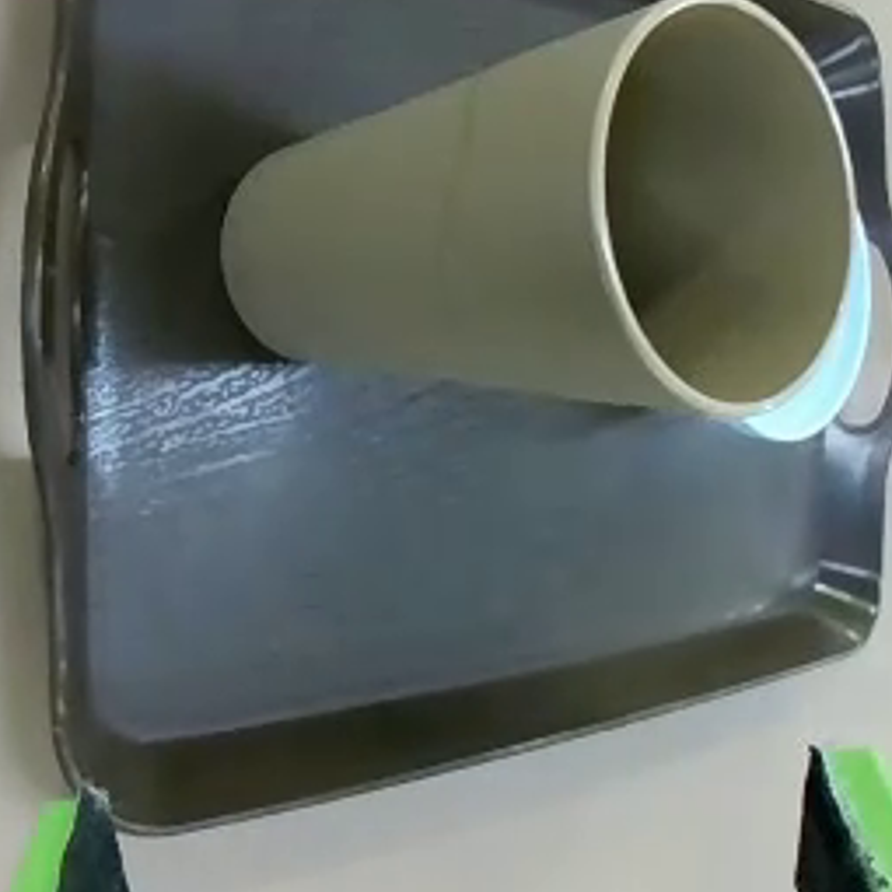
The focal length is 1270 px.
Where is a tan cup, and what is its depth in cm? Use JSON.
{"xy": [561, 211], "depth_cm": 22.7}
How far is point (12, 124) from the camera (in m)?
0.323
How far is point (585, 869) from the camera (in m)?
0.464
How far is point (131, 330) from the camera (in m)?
0.342
